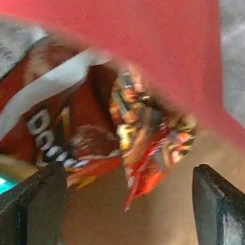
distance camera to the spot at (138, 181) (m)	0.197
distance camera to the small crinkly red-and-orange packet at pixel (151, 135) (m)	0.187
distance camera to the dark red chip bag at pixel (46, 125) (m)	0.206
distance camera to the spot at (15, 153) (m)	0.200
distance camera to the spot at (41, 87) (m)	0.200
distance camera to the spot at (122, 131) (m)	0.186
